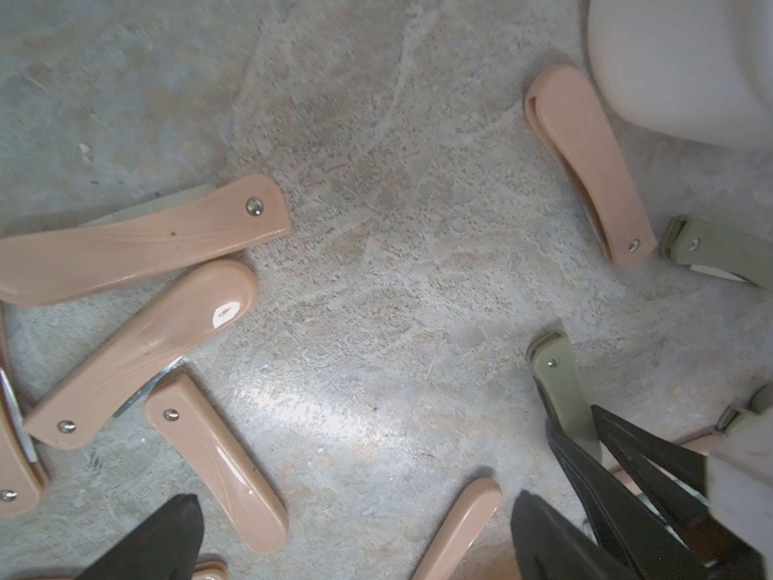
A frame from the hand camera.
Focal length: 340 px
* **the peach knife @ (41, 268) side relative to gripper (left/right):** left
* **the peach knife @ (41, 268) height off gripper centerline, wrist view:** 5.3 cm up
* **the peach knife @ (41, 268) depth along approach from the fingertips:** 3.7 cm
